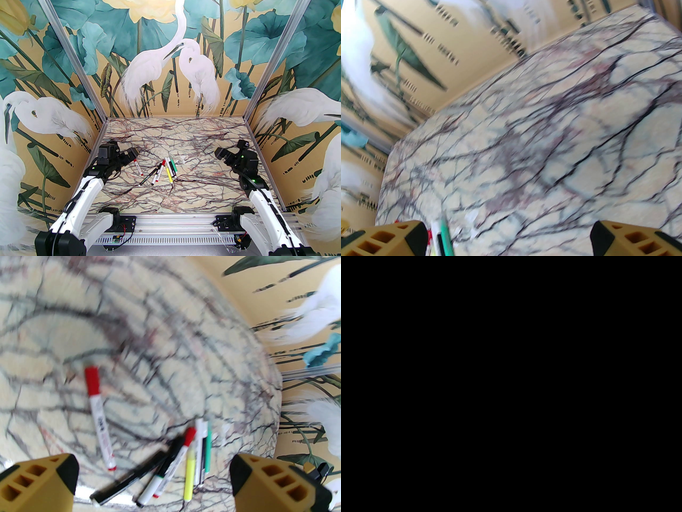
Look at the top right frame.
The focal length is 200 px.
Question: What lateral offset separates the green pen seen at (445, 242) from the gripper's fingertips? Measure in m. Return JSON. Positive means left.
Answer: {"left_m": 0.129}

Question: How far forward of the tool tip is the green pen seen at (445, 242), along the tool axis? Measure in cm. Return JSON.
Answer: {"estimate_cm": 11.8}

